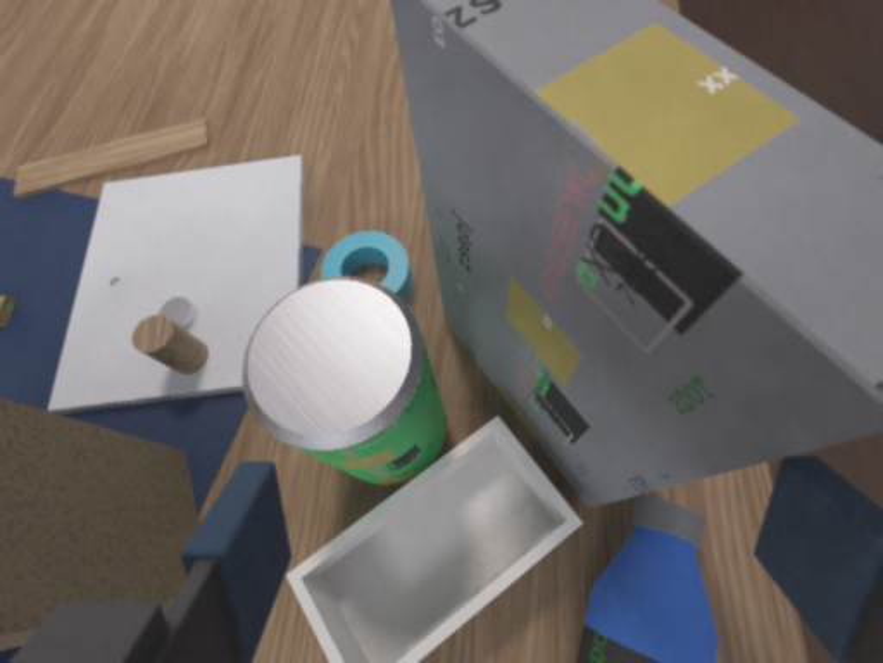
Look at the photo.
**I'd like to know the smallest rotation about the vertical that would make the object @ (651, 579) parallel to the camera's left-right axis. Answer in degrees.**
69

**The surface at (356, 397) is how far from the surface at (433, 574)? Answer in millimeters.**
132

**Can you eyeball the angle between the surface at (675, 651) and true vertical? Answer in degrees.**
84

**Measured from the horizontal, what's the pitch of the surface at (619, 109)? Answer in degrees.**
0

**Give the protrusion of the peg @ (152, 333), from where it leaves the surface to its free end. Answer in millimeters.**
38

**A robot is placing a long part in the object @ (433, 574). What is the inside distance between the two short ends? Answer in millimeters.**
114

